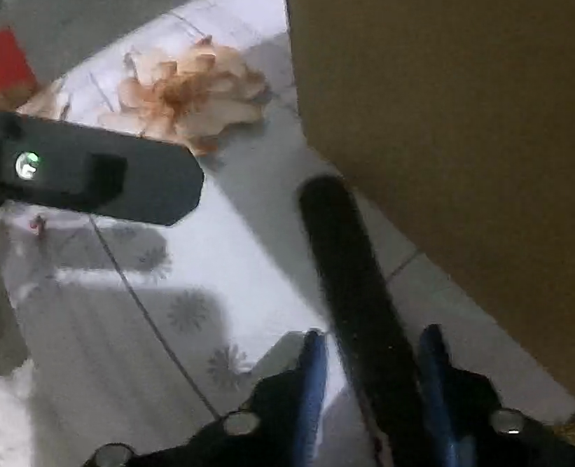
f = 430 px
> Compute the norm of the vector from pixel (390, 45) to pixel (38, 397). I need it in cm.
16.2 cm
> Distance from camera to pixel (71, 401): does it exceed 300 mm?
no
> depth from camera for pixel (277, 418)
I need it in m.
0.081 m
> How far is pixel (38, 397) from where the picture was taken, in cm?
13.4 cm
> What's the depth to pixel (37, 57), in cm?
123.6 cm
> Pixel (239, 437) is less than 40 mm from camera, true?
no
